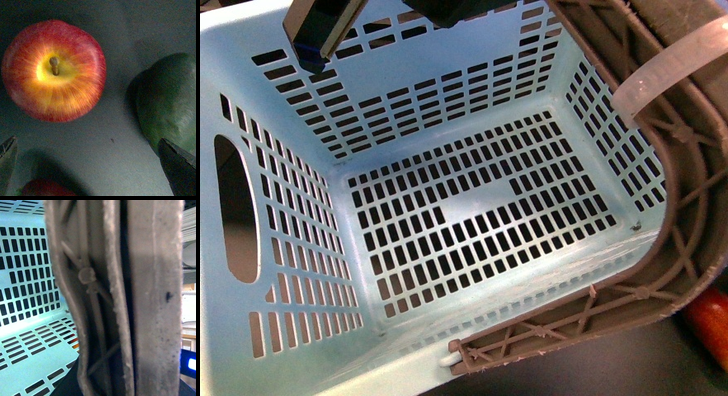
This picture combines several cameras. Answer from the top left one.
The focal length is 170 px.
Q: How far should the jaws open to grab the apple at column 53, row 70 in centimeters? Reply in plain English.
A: The width across the apple at column 53, row 70 works out to 7.7cm.
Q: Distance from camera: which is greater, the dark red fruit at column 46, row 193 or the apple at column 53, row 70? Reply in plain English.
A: Of the dark red fruit at column 46, row 193 and the apple at column 53, row 70, the one farther from the camera is the dark red fruit.
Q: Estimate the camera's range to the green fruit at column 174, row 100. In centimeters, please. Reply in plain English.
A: The photo places the green fruit at column 174, row 100 at a depth of 13.0cm.
